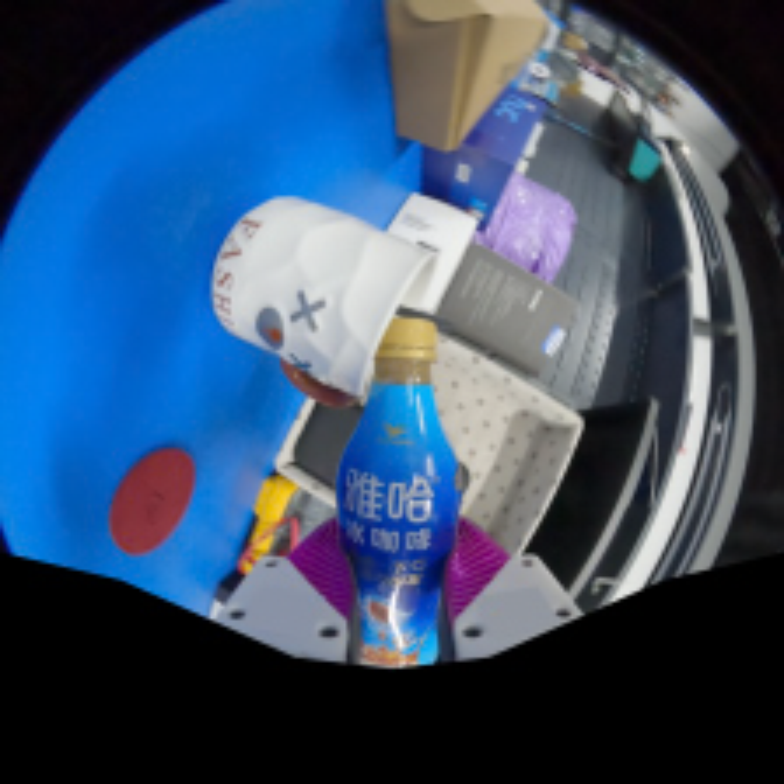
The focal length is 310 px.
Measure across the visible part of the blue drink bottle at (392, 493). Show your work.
True size ≈ 4.6 cm
Opposite edges: (337, 493), (460, 493)
Size in the image = 460 − 337 = 123 px
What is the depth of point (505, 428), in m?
0.44
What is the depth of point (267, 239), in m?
0.11
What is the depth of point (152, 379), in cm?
11.6
